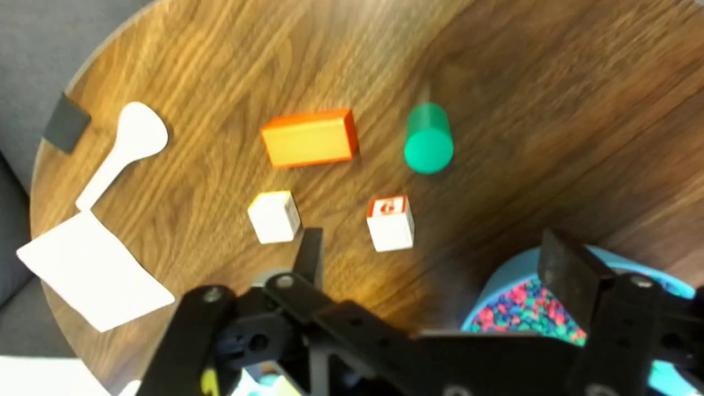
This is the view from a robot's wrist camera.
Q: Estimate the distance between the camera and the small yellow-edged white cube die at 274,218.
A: 316 millimeters
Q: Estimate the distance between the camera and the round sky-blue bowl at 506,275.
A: 299 millimeters
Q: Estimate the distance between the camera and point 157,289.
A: 416 millimeters
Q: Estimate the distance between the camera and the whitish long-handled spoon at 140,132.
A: 318 millimeters
